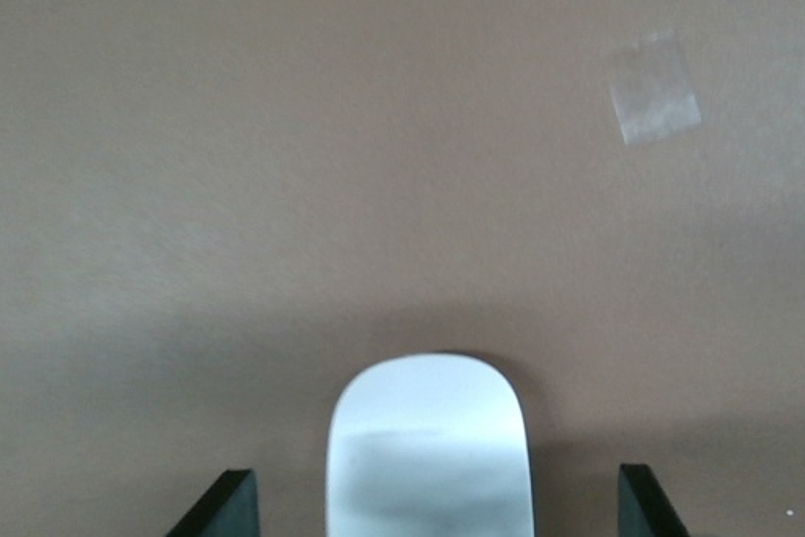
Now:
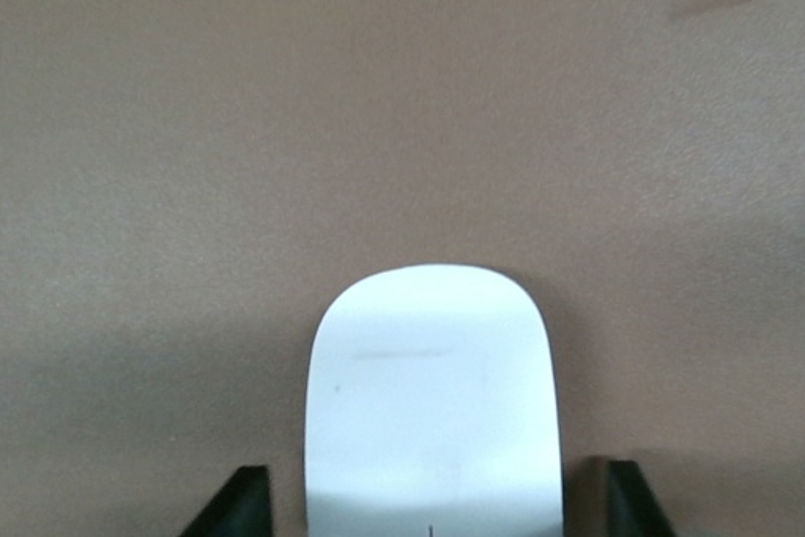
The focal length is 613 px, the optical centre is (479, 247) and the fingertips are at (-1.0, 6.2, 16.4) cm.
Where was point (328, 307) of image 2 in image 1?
[344, 389]
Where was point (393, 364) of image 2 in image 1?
[398, 441]
